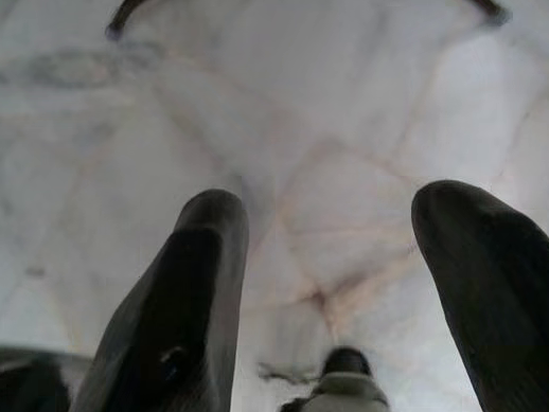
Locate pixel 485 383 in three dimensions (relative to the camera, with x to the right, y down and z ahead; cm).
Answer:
(3.7, 3.1, 7.5)

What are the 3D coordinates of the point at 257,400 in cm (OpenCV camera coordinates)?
(-2.5, 28.1, 62.7)

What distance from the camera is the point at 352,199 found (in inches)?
25.27

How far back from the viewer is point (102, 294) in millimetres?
684

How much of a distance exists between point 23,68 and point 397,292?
792mm

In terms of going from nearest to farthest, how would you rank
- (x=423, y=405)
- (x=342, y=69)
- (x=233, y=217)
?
1. (x=233, y=217)
2. (x=423, y=405)
3. (x=342, y=69)

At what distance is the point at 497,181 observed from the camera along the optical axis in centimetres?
61.5

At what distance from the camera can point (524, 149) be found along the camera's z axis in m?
0.614

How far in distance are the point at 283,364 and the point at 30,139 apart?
61.4cm

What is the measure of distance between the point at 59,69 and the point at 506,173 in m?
0.795

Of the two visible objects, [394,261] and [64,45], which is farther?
[64,45]

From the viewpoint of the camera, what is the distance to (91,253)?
0.704 m

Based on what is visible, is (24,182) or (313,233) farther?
(24,182)

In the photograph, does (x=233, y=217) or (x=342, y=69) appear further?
(x=342, y=69)

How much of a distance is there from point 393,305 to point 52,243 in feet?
1.851

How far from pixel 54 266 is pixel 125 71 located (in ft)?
1.191

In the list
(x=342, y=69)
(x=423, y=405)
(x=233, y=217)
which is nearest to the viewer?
(x=233, y=217)

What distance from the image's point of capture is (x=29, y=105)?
31.76 inches

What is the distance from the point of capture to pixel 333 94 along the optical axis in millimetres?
671

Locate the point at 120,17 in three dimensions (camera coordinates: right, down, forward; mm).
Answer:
(-268, -328, 730)

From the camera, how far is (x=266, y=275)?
64.6 centimetres

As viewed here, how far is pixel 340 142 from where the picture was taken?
65.6 centimetres

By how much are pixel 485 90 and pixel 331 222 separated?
307mm
